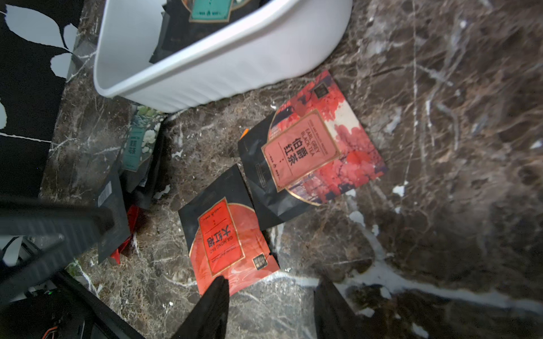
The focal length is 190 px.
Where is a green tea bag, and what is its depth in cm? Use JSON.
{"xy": [141, 137], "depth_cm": 21.9}
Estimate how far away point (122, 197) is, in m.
0.209
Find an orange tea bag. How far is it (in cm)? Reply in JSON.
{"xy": [232, 241], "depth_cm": 15.3}
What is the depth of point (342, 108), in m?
0.128
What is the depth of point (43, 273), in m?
0.098
